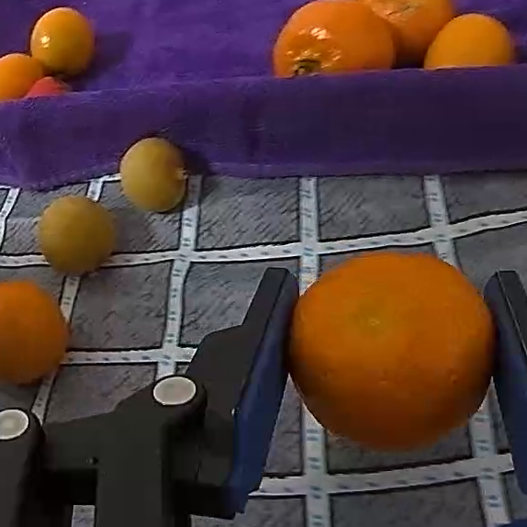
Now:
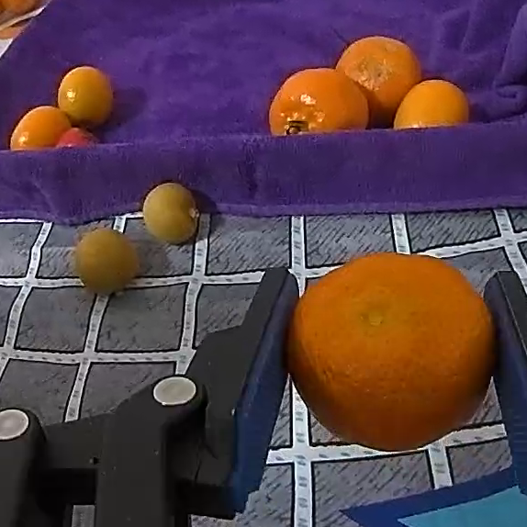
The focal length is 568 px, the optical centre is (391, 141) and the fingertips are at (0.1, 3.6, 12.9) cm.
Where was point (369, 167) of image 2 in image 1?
[395, 117]
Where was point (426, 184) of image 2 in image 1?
[465, 138]
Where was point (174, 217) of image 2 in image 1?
[158, 180]
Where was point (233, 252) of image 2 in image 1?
[229, 223]
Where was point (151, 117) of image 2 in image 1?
[137, 62]
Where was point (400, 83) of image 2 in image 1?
[432, 17]
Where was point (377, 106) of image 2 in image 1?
[405, 42]
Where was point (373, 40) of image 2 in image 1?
out of view
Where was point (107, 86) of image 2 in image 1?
[88, 31]
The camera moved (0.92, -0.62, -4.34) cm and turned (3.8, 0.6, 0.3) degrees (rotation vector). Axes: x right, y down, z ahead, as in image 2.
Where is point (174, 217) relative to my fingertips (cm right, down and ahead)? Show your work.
Match in image 1: (158, 180)
Lens distortion: significant, but it mostly cancels in the depth
With the camera's turn undone = (158, 180) rotated by (-3.8, -0.6, -0.3) degrees = (150, 220)
Disparity in x = 150 - 174 = -24 px
Pixels from centre = 150 - 391 = -241 px
Depth = (focal length * move right - pixels from centre * move ahead) / disparity = (568 * 0.92 - (-241) * (-4.34)) / (-24) = (522.56 - 1045.94) / (-24) = -523.38 / (-24) = 21.8 cm
Right of the camera: about -8.8 cm
Down from the camera: about 3.1 cm
From the fingertips = (right, down, depth) - fingertips = (-8.8, 3.1, 21.8) - (0.1, 3.6, 12.9) = (-8.9, -0.5, 8.9) cm
Is that point where the fingertips would close? no
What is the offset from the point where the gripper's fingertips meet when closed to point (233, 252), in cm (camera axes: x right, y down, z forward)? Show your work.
Match in image 1: (229, 223)
Lens distortion: too large to triangulate
Estimated depth: about 22.6 cm
Right of the camera: about -6.6 cm
Down from the camera: about 4.6 cm
From the fingertips = (right, down, depth) - fingertips = (-6.6, 4.6, 22.6) - (0.1, 3.6, 12.9) = (-6.7, 1.0, 9.7) cm
Is that point where the fingertips would close? no
